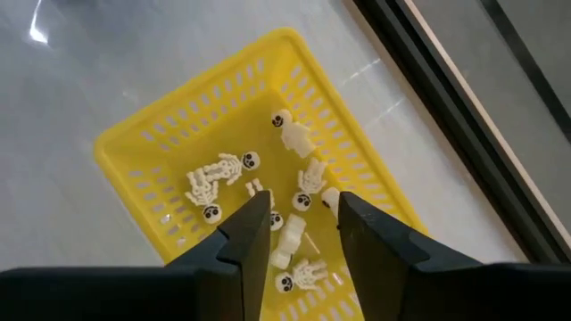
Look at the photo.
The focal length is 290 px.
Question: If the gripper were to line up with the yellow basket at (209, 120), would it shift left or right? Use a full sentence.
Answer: To center on the yellow basket at (209, 120), the arm must translate left.

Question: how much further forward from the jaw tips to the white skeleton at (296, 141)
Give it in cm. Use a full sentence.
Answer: In the pointing direction, the distance still to close between the jaws and the white skeleton at (296, 141) is 8.8 centimeters.

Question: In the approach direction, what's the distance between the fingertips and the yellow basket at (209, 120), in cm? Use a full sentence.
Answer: The yellow basket at (209, 120) lies ahead of the gripper tips, along the gripper axis, by 7.9 centimeters.

